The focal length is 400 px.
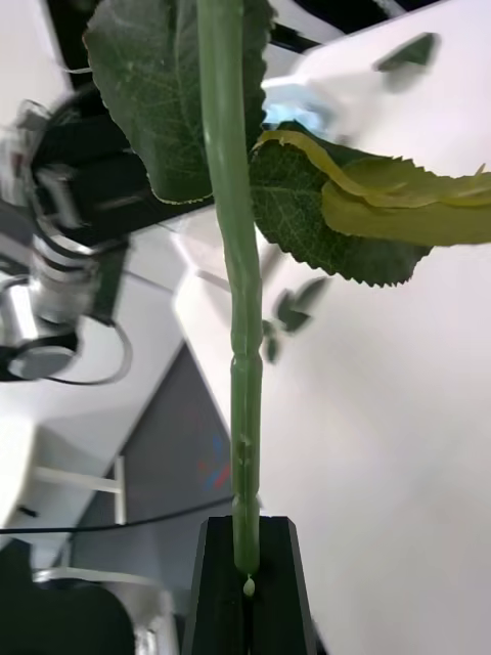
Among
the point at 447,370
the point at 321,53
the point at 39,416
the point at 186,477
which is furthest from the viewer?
the point at 39,416

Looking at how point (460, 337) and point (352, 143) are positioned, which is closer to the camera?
point (460, 337)

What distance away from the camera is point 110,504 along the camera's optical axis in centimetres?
285.6

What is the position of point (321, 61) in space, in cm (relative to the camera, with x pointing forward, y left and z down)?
(87.4, -17.9, -58.7)

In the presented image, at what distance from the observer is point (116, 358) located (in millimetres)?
2742

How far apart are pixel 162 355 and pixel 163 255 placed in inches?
28.68

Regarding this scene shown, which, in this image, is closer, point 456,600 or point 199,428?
point 456,600

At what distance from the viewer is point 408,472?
1.237ft

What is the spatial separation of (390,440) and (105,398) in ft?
8.851

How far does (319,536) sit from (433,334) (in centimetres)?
24.8

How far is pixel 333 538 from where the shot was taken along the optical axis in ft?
1.374

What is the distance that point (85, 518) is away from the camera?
3.164 metres

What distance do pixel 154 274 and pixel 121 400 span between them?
970mm

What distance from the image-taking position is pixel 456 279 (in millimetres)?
406

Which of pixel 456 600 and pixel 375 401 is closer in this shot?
pixel 456 600

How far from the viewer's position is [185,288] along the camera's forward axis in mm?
1082

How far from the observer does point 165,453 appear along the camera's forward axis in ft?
8.176

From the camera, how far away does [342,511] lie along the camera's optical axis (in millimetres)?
423

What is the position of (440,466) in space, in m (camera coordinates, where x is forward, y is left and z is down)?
(0.354, -0.178, 0.122)

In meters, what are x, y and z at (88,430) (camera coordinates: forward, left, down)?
(2.888, 1.093, 0.732)

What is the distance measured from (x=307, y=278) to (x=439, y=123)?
26.6 cm

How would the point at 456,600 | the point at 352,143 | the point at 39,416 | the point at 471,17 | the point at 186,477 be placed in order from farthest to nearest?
the point at 39,416, the point at 186,477, the point at 352,143, the point at 471,17, the point at 456,600

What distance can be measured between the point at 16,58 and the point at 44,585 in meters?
2.168
